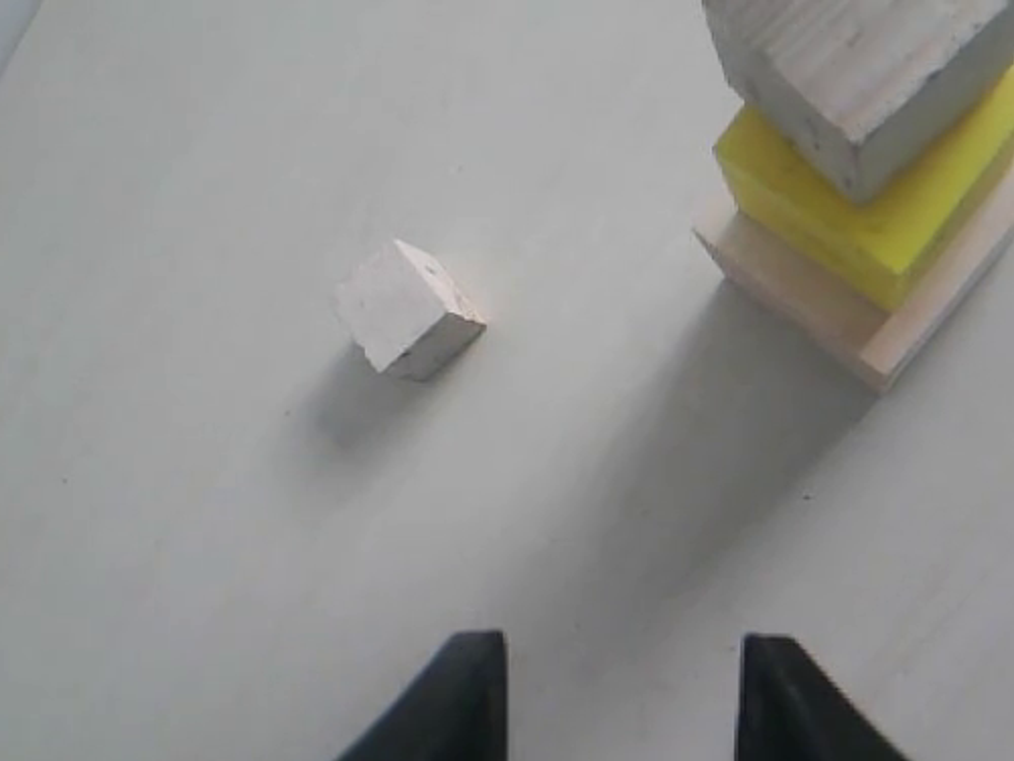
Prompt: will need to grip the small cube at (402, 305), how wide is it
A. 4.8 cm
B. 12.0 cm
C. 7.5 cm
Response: A.

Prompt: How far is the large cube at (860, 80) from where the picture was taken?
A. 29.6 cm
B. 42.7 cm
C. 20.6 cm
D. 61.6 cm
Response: C.

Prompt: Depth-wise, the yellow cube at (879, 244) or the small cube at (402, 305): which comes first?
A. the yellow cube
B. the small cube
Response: A.

